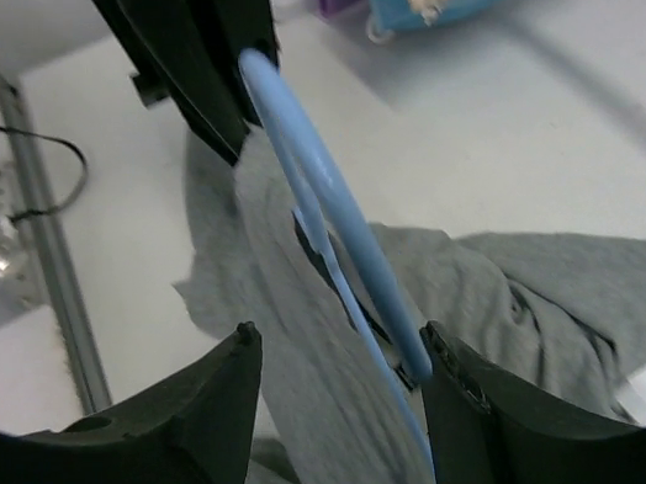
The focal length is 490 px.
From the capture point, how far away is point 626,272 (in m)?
0.35

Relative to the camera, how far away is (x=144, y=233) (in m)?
0.46

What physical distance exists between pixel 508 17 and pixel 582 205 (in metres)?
0.26

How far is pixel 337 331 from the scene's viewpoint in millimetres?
298

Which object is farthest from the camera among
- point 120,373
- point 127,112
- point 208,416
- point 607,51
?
point 127,112

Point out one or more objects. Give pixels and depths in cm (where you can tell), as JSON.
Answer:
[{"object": "hanger", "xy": [322, 187]}, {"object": "grey t-shirt", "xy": [536, 293], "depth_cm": 33.4}]

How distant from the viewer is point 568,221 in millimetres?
395

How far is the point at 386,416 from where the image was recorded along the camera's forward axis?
0.27m

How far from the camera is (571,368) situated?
0.31m

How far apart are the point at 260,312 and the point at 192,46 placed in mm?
189

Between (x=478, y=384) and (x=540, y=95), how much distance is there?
1.504ft

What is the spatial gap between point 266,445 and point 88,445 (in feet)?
0.96

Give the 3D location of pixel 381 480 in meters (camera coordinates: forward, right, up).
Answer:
(0.262, 0.032, -0.132)

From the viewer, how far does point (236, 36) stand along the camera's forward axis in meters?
0.20

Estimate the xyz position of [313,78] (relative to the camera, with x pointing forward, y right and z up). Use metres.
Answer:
(0.535, -0.010, 0.179)

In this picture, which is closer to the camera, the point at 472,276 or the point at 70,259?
the point at 472,276

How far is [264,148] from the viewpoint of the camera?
0.768 feet

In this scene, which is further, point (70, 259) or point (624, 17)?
point (624, 17)
